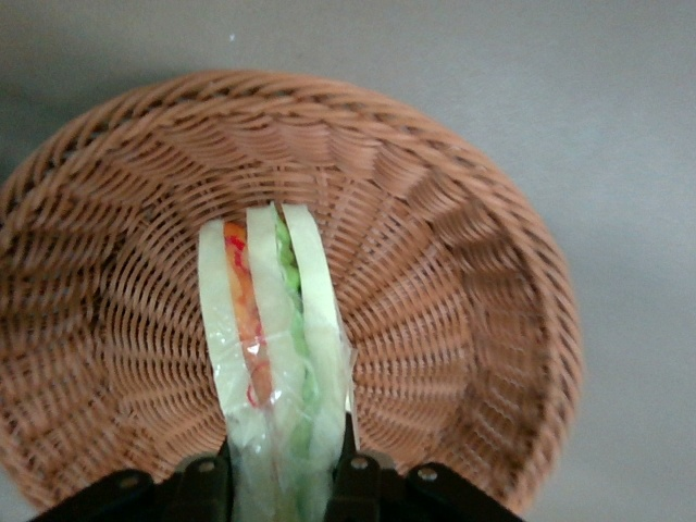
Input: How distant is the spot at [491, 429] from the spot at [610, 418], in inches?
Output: 4 inches
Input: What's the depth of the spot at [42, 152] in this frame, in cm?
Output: 16 centimetres
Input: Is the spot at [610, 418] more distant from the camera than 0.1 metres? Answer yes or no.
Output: yes
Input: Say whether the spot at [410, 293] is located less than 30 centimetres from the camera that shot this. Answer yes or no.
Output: yes
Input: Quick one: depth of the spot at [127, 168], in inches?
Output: 7 inches
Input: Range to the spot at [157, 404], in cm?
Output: 24 centimetres
